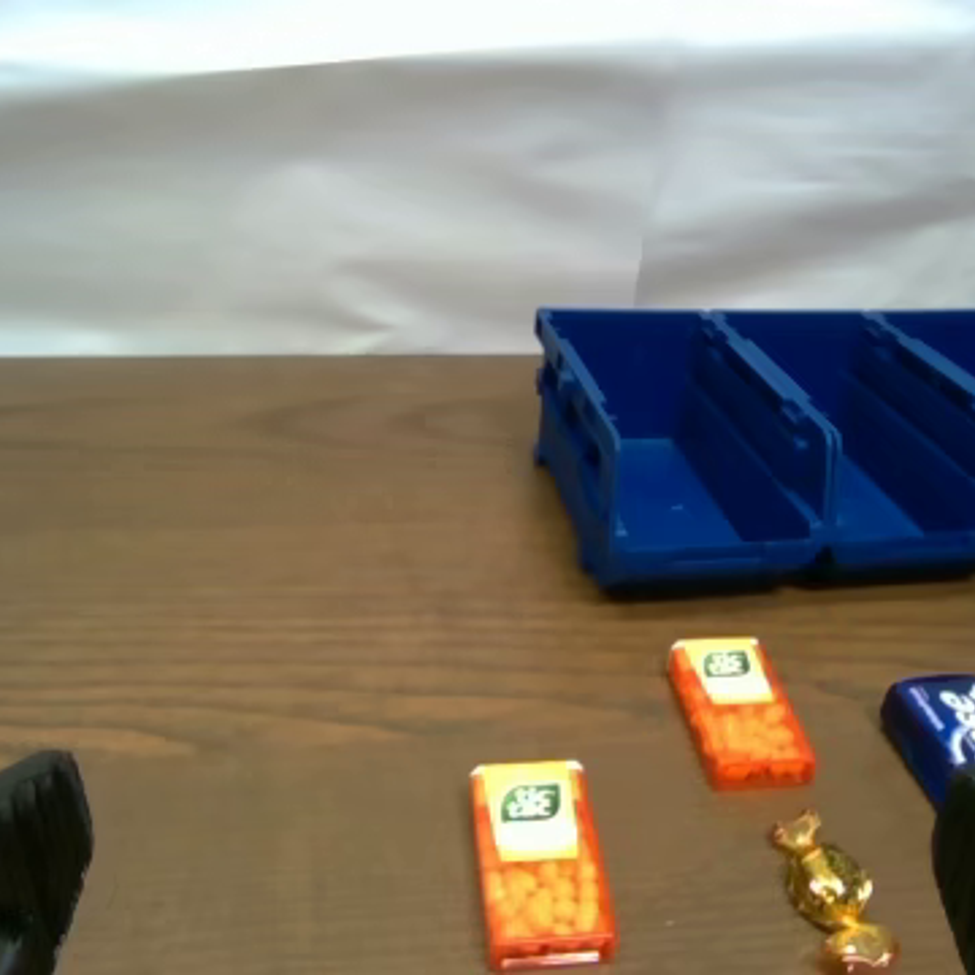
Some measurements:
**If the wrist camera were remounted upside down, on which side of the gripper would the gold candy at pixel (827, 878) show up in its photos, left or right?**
left

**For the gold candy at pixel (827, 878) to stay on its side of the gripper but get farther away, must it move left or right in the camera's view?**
right

